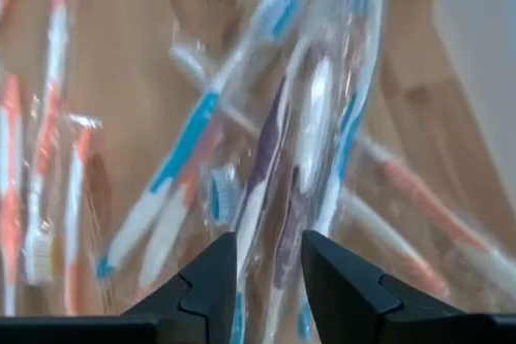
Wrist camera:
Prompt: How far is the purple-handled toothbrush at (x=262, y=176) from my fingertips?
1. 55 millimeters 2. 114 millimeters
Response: 1. 55 millimeters

